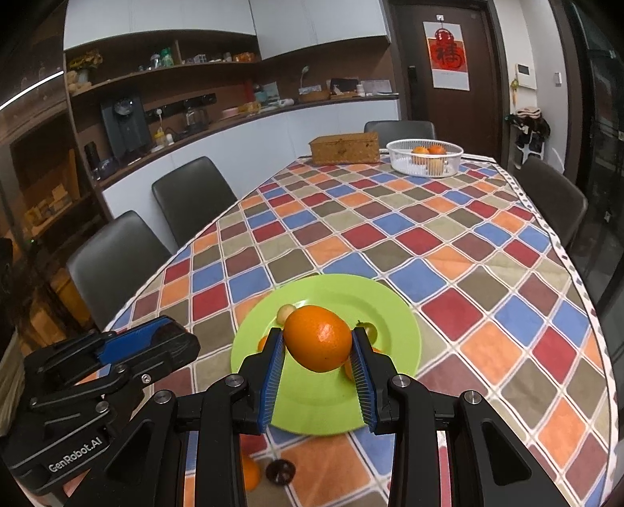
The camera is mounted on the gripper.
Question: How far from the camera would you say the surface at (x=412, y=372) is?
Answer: approximately 207 mm

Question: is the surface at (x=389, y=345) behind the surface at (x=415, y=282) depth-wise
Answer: no

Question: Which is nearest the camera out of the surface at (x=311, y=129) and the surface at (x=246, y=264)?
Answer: the surface at (x=246, y=264)

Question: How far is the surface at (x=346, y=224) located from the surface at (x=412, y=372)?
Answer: approximately 344 mm

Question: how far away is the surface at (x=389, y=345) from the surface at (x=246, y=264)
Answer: approximately 303 mm

